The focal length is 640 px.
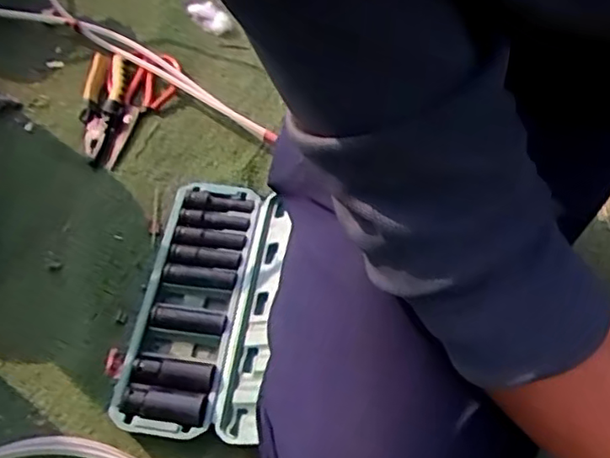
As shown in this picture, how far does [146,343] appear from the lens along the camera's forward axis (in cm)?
65.2

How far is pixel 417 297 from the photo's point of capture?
310 millimetres

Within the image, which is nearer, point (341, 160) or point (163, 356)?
point (341, 160)

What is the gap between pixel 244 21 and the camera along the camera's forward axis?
27.6 centimetres

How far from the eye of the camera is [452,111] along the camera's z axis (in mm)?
270

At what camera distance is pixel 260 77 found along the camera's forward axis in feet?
3.00

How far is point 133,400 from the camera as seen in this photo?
2.008 feet

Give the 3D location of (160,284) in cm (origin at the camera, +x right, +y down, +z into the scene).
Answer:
(-15.3, 5.9, 68.1)

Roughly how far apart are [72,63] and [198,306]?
459 millimetres

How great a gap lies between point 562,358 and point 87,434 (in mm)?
484

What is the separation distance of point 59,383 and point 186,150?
0.32 m

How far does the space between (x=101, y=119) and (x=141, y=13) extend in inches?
9.20

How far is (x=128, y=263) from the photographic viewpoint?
714mm

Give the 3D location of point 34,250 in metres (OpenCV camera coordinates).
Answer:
(-0.305, 0.024, 0.727)

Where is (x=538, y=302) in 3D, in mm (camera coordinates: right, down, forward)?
(112, 35, 308)

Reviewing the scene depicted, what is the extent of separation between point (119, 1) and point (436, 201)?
32.73 inches

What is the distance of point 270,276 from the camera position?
68.4 centimetres

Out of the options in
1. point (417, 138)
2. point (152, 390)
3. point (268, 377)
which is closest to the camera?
point (417, 138)

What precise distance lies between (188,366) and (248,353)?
0.199 feet

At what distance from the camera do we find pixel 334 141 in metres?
0.28

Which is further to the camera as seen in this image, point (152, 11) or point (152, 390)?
point (152, 11)

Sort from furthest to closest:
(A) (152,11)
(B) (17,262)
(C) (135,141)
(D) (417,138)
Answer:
(A) (152,11) → (C) (135,141) → (B) (17,262) → (D) (417,138)

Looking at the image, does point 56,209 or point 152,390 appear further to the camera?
point 56,209
